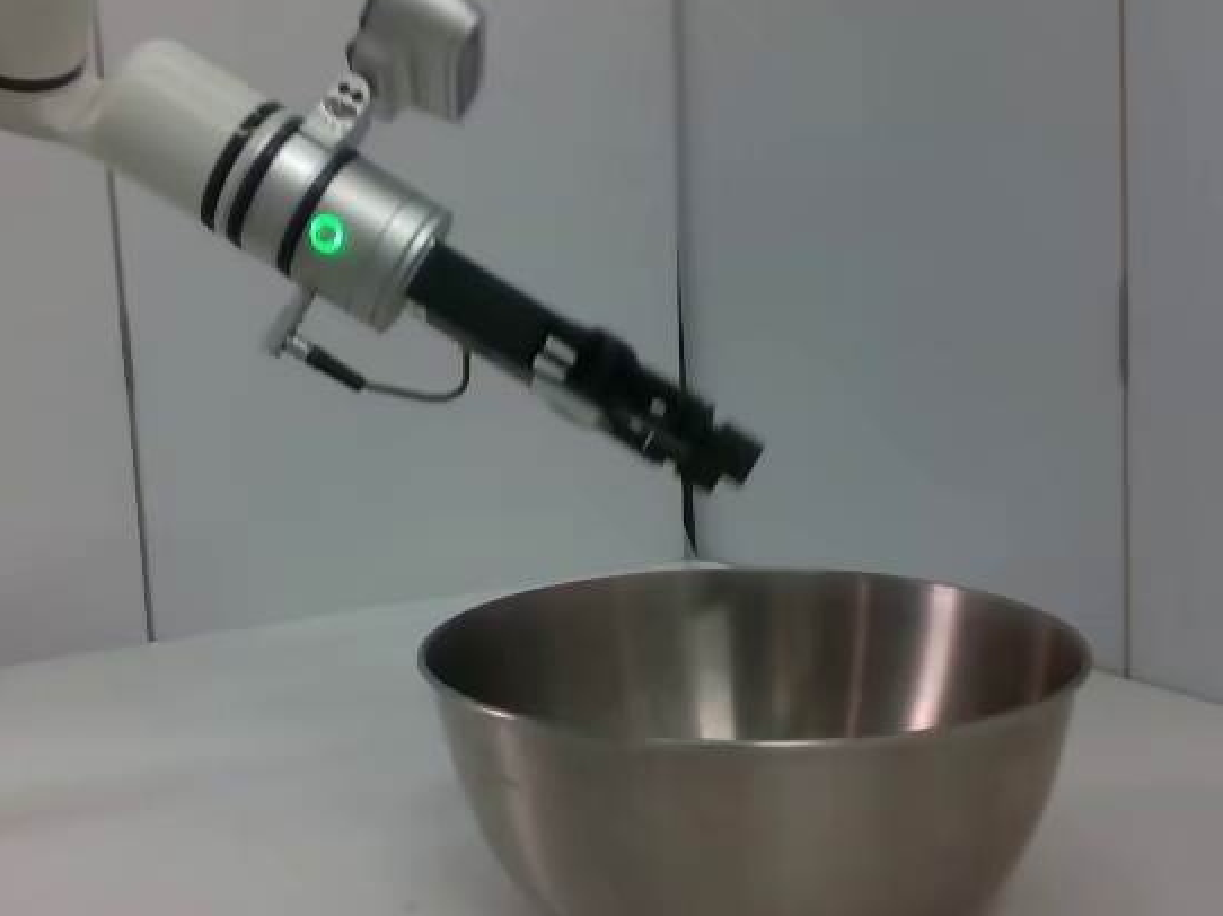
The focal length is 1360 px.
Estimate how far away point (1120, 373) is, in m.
0.682
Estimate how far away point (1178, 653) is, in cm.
67.0
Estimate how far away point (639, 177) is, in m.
0.998
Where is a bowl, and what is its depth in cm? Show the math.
Pixel: (734, 770)
Endpoints: (457, 767), (1052, 778)
Size in the image = √((1052 − 457)² + (778 − 767)²) = 595 px
Real size ≈ 17.8 cm
Depth = focal length × real size ÷ size in the image = 1360 × 17.8 ÷ 595 = 40.7 cm
